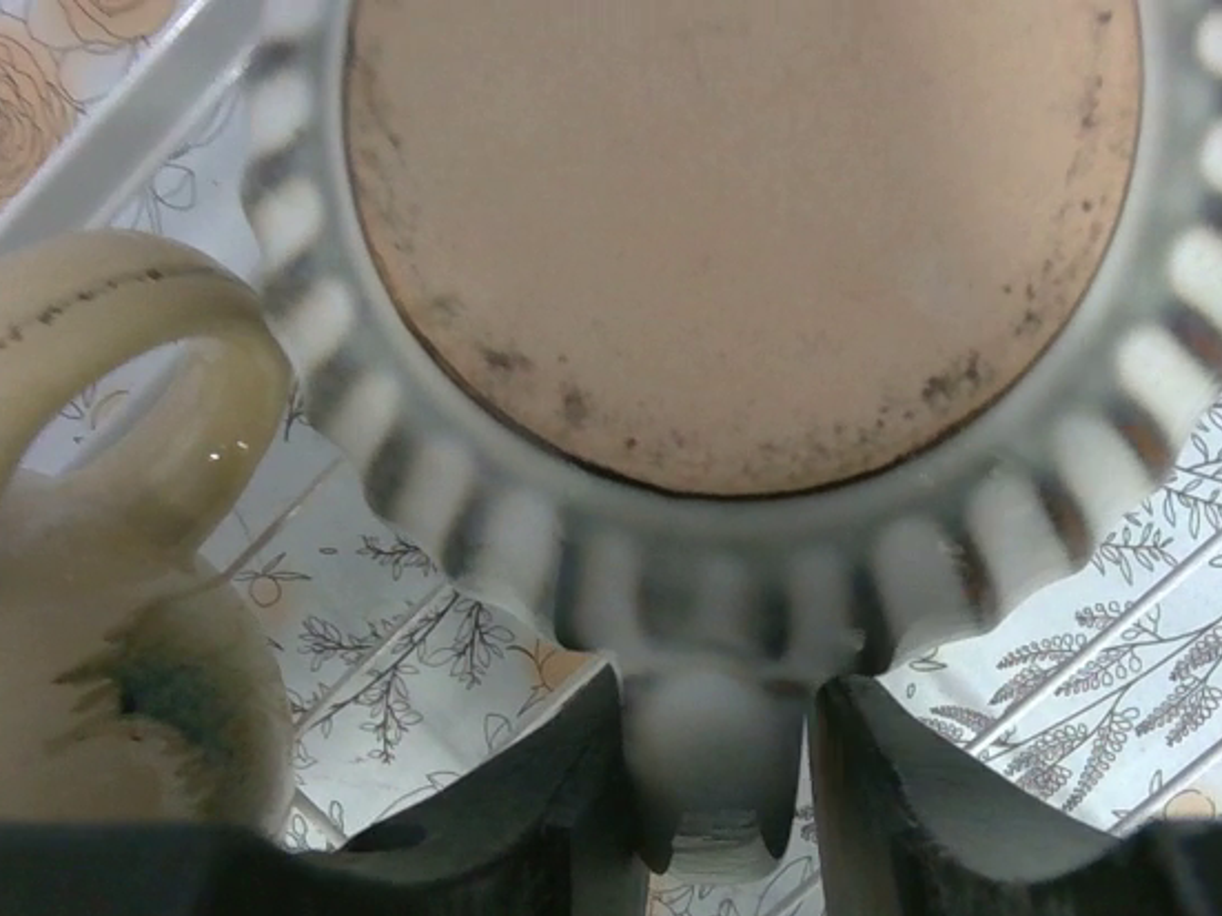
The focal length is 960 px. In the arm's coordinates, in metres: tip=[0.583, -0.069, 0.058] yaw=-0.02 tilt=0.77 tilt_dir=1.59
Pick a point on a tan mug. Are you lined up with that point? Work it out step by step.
Tan mug: at (34, 670)
Where the gripper would land if lowered straight down: (733, 661)
Error right in the picture: about -0.071 m
Error up in the picture: about 0.011 m
Picture right, in the arm's axes = (cos(yaw), sin(yaw)) = (cos(-0.02), sin(-0.02)) = (1.000, -0.020)
Picture up, in the arm's axes = (-sin(yaw), cos(yaw)) = (0.020, 1.000)
Move = error right * picture right + error up * picture up = -0.071 * (1.000, -0.020) + 0.011 * (0.020, 1.000) = (-0.071, 0.012) m
Goal = tip + move = (0.583, -0.069) + (-0.071, 0.012) = (0.512, -0.057) m
Length of the move = sqrt((-0.071)^2 + 0.012^2) = 0.072 m
Lined up (within 0.02 m)? 0.072 >= 0.02, so no
